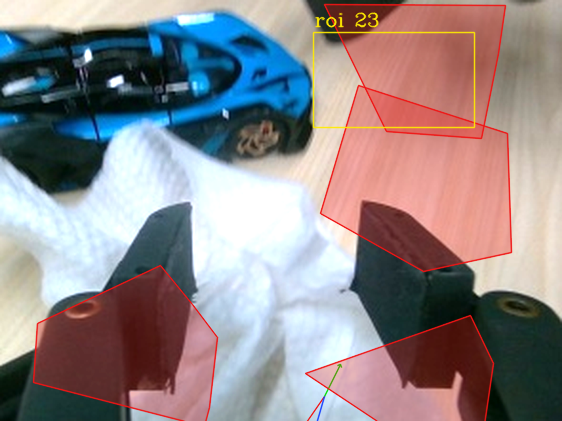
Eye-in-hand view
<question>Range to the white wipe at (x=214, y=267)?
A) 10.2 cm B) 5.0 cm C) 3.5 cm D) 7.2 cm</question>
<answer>A) 10.2 cm</answer>
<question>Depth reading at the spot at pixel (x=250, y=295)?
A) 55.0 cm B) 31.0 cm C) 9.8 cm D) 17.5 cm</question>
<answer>C) 9.8 cm</answer>
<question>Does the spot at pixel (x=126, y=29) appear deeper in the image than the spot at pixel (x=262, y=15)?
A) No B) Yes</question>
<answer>A) No</answer>
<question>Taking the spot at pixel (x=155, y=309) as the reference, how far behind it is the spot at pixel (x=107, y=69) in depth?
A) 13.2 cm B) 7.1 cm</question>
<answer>B) 7.1 cm</answer>
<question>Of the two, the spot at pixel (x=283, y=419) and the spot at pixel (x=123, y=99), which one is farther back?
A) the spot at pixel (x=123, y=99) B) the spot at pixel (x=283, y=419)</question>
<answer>A) the spot at pixel (x=123, y=99)</answer>
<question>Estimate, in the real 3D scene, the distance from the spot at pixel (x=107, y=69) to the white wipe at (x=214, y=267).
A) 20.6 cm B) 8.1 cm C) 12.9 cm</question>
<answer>B) 8.1 cm</answer>
